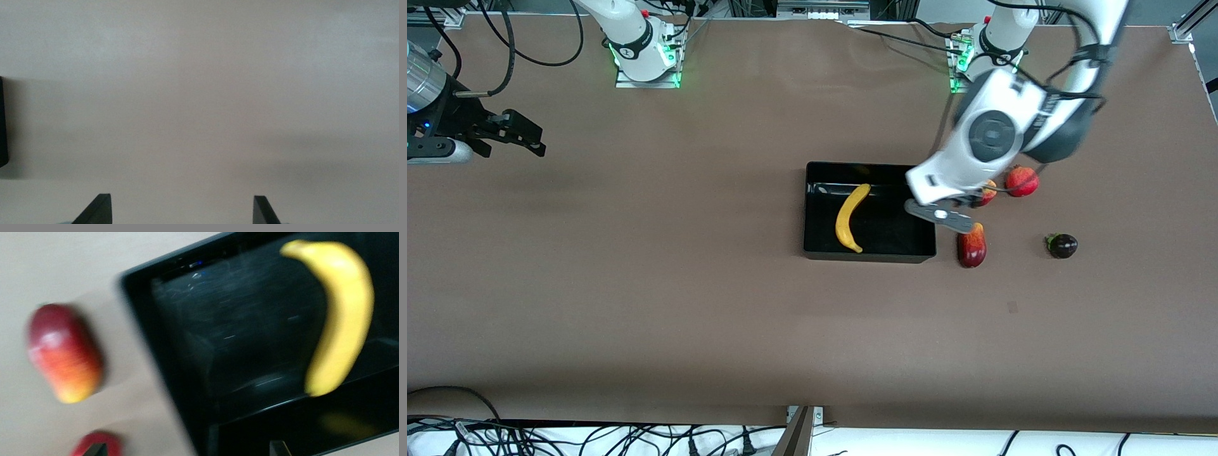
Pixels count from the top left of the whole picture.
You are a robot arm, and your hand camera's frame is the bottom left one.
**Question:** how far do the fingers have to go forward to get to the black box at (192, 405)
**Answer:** 16.3 centimetres

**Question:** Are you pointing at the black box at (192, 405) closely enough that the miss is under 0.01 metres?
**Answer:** no

